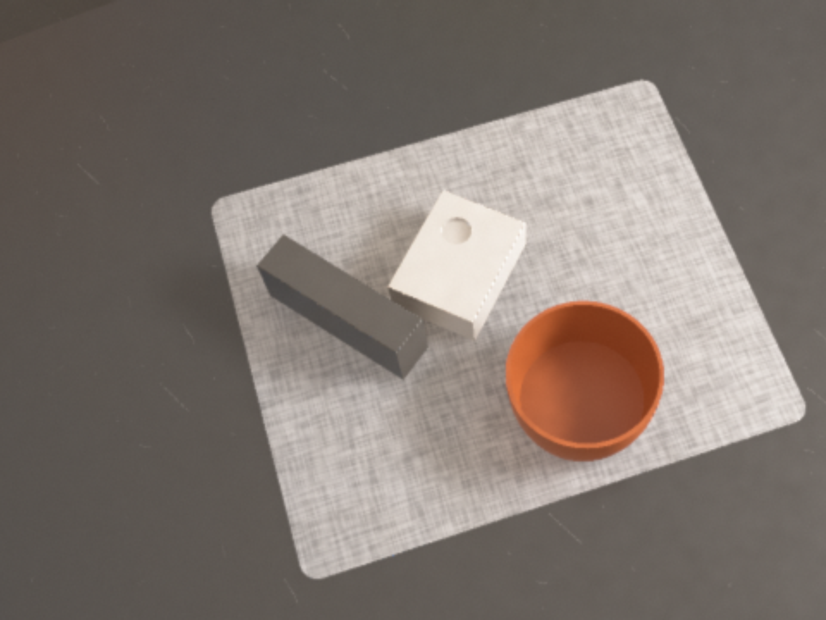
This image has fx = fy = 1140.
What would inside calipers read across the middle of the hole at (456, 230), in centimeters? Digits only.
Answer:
3
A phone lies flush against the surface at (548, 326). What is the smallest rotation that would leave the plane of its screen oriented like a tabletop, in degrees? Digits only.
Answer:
85
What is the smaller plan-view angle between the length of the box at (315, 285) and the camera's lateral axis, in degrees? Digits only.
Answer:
36
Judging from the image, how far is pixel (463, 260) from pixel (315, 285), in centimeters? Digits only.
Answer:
13
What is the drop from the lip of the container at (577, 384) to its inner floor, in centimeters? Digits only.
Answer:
6
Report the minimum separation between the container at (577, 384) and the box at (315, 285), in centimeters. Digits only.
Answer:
8
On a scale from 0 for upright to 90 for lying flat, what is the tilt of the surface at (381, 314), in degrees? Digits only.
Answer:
90
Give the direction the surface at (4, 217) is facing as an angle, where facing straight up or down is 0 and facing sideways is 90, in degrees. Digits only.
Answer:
0
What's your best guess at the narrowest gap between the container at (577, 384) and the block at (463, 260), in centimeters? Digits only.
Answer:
4
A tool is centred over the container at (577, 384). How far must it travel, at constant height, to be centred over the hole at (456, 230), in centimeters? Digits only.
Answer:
18
